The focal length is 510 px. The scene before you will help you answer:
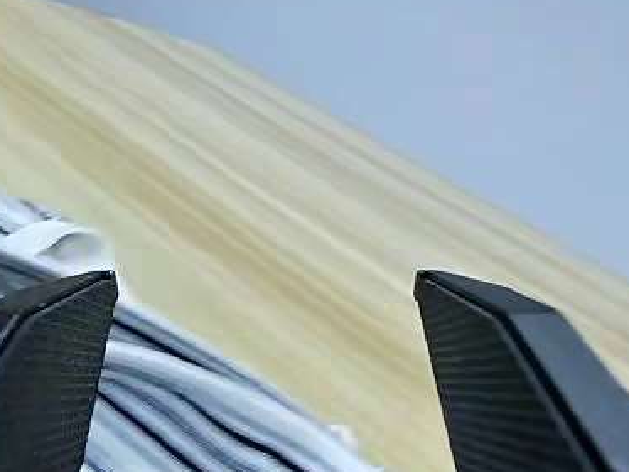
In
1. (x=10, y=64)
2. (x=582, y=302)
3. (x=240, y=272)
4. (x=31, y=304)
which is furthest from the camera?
(x=582, y=302)

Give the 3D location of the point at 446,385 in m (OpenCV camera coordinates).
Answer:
(0.023, 0.026, 0.092)

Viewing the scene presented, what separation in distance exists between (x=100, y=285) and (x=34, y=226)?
134 mm

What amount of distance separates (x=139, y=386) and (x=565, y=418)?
0.127 m

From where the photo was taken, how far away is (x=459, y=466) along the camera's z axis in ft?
0.276

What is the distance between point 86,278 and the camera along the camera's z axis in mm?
87

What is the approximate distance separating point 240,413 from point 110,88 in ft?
1.314

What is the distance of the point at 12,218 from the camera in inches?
7.83

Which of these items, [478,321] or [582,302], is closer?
[478,321]

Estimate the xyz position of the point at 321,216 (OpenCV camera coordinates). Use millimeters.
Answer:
(5, -15, 408)

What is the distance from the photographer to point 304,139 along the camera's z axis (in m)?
0.648

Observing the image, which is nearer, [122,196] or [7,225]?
[7,225]

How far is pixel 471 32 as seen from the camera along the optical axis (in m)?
0.916

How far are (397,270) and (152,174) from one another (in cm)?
18.5

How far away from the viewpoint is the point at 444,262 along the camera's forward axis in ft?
1.457

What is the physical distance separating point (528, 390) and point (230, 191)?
1.067 feet

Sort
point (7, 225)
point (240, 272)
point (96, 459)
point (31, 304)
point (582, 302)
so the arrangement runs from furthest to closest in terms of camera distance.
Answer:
point (582, 302)
point (240, 272)
point (7, 225)
point (96, 459)
point (31, 304)

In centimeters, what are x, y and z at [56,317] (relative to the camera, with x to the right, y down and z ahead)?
(-3.8, 1.2, 7.3)

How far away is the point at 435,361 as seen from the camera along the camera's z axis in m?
0.097

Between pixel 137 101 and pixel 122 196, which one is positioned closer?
pixel 122 196

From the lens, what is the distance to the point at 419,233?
485 millimetres

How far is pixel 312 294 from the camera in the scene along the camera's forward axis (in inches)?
11.31

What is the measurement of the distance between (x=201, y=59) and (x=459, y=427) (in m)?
0.847
